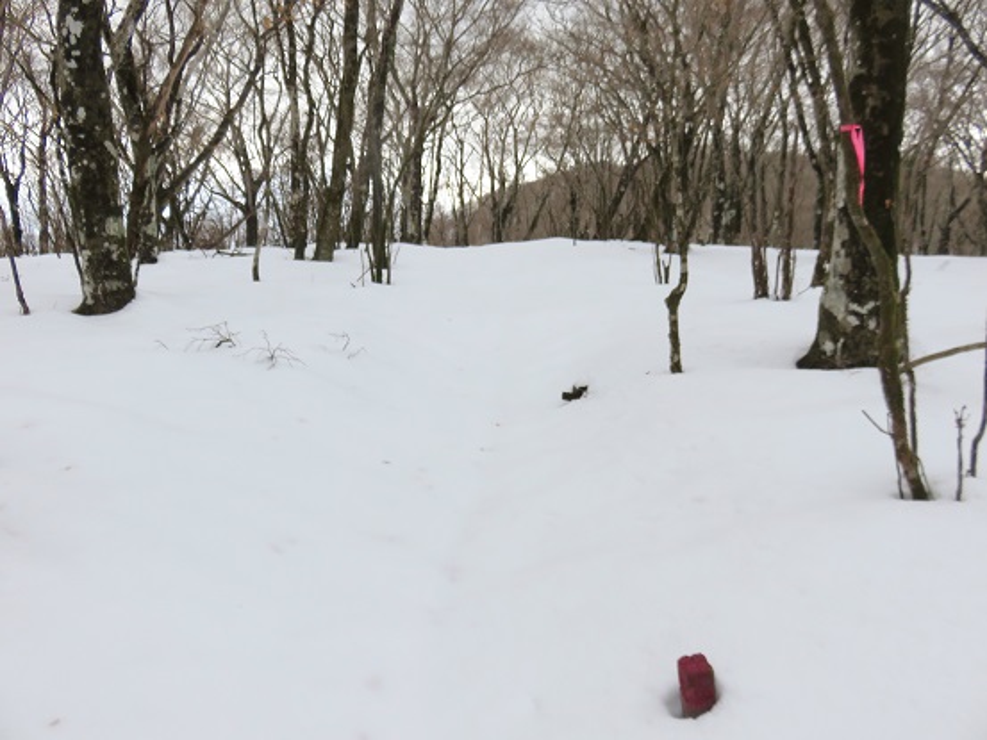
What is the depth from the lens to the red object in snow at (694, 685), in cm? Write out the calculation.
Edge pixels: (691, 654), (699, 716)
Actual size parallel to the image plane ≈ 15.7 cm
Size in pixels = √((699 − 691)² + (716 − 654)²) = 63 px
Focal length ≈ 580 px
Distance from the camera = focal length × actual size ÷ size in pixels = 580 × 15.7 ÷ 63 = 144.5 cm
